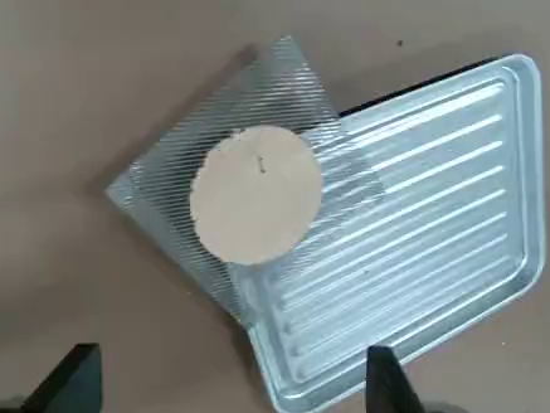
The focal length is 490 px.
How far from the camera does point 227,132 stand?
275 millimetres

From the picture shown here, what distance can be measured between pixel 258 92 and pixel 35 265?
15.5 centimetres

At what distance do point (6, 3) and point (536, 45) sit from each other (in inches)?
13.63

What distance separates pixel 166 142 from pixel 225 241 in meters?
0.07

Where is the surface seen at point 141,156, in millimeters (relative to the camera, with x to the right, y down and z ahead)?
(-72, -27, 262)

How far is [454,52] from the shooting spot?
0.33 m

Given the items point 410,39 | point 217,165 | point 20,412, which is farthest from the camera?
point 410,39

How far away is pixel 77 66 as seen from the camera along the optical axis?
0.24 metres

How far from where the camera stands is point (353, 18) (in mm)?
292

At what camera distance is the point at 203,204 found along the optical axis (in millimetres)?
271

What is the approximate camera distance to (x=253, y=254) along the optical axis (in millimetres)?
296

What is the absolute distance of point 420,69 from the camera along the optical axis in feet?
1.06

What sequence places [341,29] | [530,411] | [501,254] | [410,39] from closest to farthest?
[341,29]
[410,39]
[501,254]
[530,411]

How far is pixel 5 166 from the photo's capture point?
23.7 centimetres

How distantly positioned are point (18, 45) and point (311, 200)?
0.18 m

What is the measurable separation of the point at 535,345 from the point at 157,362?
35.5 cm

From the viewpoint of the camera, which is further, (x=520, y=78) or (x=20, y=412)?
(x=520, y=78)

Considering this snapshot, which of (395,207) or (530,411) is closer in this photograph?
(395,207)

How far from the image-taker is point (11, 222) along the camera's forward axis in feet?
0.81

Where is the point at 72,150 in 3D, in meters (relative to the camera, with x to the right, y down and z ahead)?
(-0.105, -0.029, 0.248)

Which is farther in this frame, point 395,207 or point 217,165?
point 395,207

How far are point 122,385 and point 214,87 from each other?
18.8 cm

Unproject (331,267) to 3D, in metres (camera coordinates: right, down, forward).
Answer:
(0.038, 0.042, 0.336)
